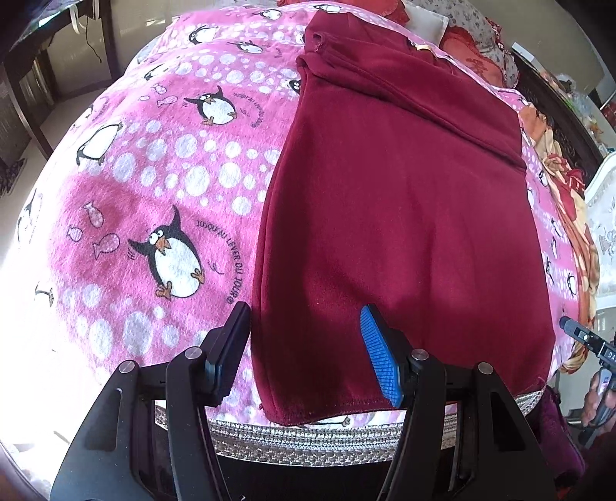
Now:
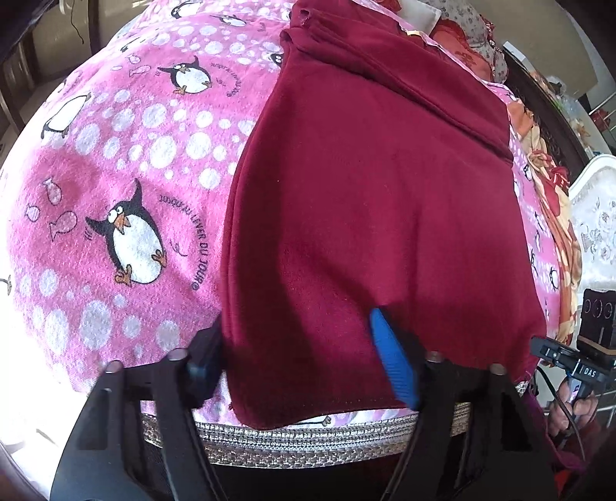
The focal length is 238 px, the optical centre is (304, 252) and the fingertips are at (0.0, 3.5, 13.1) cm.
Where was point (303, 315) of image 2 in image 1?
[326, 326]
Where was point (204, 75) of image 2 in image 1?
[229, 106]
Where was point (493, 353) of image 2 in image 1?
[504, 361]
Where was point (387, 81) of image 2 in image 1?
[400, 101]
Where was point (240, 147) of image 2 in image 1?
[267, 176]
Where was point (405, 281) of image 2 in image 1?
[419, 295]
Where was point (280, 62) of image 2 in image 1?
[298, 89]
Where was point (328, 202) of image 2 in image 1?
[348, 225]
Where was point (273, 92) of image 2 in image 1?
[294, 122]
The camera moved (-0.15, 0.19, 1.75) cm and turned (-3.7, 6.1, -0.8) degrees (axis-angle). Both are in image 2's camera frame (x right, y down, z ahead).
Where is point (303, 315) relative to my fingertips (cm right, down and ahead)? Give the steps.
Match in image 1: (326, 326)
Lens distortion: small
Corrected for the turn = (326, 326) rotated by (3.7, -6.1, 0.8) degrees = (300, 309)
Disparity in y = 309 - 315 = -6 px, too small to triangulate
Depth by eye ~ 11.9 cm
Right of the camera = (x - centre x) * depth / focal length = (303 - 304) * 11.9 / 238 = -0.1 cm
Down from the camera = (y - centre y) * depth / focal length = (315 - 252) * 11.9 / 238 = 3.2 cm
From the fingertips = (right, down, depth) - fingertips = (-0.1, 3.2, 11.9) - (0.0, 3.5, 13.1) = (-0.1, -0.3, -1.2) cm
Between the fingers? yes
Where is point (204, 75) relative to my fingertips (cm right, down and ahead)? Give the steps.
Match in image 1: (229, 106)
Lens distortion: too large to triangulate
Depth by eye ~ 14.1 cm
Right of the camera ~ -8.2 cm
Down from the camera ~ -14.4 cm
From the fingertips = (right, down, depth) - fingertips = (-8.2, -14.4, 14.1) - (0.0, 3.5, 13.1) = (-8.2, -17.9, 1.0) cm
Between the fingers? no
